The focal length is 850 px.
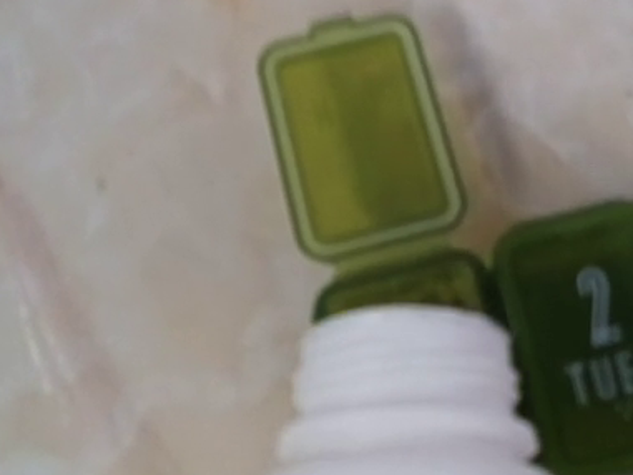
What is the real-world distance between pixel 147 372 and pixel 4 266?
38 mm

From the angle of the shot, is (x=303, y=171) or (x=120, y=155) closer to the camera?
(x=303, y=171)

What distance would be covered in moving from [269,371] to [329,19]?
0.07 meters

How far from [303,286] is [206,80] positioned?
47 millimetres

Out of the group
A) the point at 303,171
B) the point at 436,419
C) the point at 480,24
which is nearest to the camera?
the point at 436,419

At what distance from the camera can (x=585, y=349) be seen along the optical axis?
123 mm

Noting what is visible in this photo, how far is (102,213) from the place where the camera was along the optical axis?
0.547 feet

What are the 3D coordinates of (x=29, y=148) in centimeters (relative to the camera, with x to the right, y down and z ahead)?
(-6.0, -1.8, 17.3)

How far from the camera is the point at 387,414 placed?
0.271 ft

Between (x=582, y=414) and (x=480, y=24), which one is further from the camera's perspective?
(x=480, y=24)

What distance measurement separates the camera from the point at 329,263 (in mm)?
139

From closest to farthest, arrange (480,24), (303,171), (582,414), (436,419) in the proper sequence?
(436,419)
(582,414)
(303,171)
(480,24)

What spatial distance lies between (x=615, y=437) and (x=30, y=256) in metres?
0.12

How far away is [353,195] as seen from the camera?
0.14 meters

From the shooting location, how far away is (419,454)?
3.10 inches

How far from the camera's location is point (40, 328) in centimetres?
16.3

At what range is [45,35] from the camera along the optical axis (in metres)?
0.18

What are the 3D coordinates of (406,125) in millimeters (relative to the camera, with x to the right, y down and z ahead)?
(15, -19, 141)

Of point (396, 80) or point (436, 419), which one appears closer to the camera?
point (436, 419)

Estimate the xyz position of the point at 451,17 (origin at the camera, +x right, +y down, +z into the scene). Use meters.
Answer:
(0.027, -0.044, 0.165)

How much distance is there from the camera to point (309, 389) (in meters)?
0.09

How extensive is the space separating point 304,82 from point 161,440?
0.230 ft
